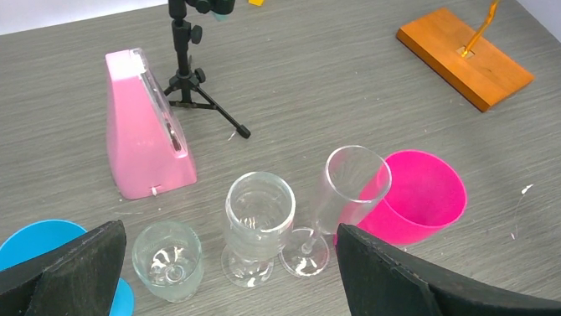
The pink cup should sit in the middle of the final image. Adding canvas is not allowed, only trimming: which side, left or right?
left
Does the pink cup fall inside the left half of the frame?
no
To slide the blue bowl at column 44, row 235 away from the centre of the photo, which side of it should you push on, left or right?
right
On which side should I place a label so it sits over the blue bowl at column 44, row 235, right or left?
left
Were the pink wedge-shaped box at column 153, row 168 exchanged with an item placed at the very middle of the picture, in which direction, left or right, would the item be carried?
left
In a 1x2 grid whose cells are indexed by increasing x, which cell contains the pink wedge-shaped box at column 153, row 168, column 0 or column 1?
column 0
